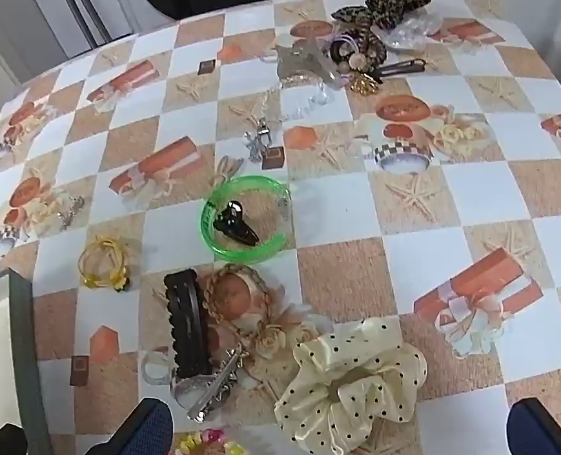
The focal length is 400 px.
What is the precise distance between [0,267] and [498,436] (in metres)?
0.49

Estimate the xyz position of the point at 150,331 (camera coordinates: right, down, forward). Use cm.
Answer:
(-10.4, 7.8, 29.2)

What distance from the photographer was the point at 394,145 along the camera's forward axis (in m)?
0.34

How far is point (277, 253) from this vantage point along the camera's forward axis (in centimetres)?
30.7

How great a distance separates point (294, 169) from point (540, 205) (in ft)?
0.72

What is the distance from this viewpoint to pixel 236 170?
35.6 centimetres

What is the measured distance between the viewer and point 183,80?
44.0 cm

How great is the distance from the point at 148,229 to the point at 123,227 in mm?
28

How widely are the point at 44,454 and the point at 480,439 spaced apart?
333mm

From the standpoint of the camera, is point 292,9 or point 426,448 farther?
point 292,9

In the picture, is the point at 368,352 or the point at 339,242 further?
the point at 339,242

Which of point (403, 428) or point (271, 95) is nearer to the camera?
point (403, 428)

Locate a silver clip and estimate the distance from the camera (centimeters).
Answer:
[217, 388], 25.3 centimeters

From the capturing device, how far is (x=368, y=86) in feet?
1.27

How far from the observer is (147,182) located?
0.37 m

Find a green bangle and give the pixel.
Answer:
(246,221)

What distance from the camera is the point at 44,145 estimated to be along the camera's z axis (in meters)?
0.44

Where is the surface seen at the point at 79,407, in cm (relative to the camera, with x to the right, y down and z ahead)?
(-16.9, 13.7, 27.0)

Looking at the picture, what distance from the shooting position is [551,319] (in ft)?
0.80

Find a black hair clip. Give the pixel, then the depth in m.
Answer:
[188, 321], 0.285 m

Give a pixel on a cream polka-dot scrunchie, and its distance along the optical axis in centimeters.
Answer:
(349, 392), 21.5 centimeters
